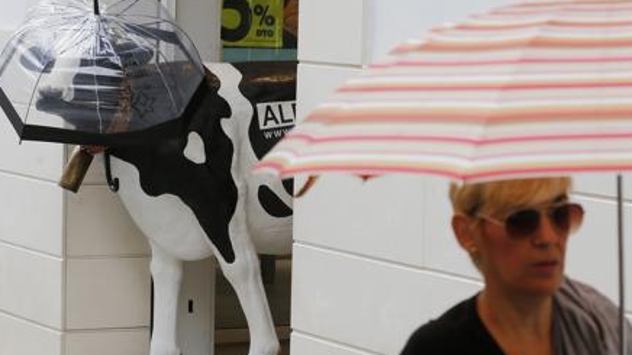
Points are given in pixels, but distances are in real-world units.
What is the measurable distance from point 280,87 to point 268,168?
9892mm

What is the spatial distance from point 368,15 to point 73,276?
3898mm

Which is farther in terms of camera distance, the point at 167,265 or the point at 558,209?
the point at 167,265

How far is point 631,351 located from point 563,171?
1133 millimetres

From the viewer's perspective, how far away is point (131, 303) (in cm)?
1734

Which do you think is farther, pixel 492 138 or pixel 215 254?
pixel 215 254

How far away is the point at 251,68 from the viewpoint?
1649 cm

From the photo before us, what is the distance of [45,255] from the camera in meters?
17.4

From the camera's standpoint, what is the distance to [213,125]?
634 inches

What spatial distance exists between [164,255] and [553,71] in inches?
416

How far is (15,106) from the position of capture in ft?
50.6

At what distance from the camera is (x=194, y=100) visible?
51.1ft

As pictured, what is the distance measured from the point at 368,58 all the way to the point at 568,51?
734 centimetres

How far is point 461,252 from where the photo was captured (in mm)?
12712

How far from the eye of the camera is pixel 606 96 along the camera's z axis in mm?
6046

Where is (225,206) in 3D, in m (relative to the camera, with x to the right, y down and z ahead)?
(-0.42, 0.13, 16.23)

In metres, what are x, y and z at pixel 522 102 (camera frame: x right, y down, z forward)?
(0.36, -0.13, 6.06)

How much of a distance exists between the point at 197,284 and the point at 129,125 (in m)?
2.30

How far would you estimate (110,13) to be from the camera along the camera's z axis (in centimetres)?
1570

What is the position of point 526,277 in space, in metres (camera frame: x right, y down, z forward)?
(0.39, 0.19, 6.57)
